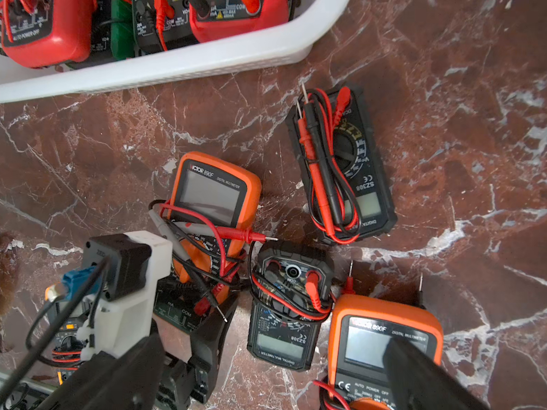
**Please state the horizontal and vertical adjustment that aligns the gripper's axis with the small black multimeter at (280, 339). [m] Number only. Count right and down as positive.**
(0.01, 0.11)

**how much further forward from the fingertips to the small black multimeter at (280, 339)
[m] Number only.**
0.09

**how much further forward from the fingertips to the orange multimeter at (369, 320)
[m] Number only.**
0.07

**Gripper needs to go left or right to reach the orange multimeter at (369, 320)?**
right

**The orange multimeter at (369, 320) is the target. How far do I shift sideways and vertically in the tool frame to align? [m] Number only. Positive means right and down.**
(0.08, 0.07)

